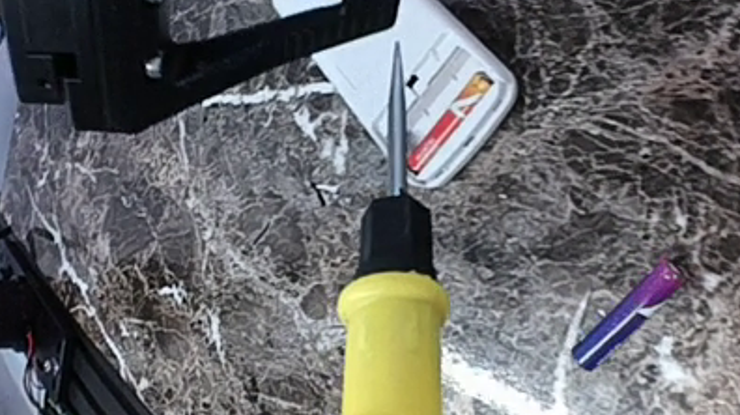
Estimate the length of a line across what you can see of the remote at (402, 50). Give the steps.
Real span ≈ 5.4 cm
Edge pixels: (347, 106), (445, 8)
Span in the image = sqrt((445 - 347)^2 + (106 - 8)^2) = 139 px
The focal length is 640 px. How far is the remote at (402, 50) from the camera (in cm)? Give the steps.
Depth = focal length * real span / span in the image = 640 * 5.4 / 139 = 24.9 cm
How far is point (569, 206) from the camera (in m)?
0.206
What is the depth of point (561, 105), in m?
0.212
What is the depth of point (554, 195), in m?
0.210
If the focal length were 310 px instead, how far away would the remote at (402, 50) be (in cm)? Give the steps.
Depth = focal length * real span / span in the image = 310 * 5.4 / 139 = 12.0 cm
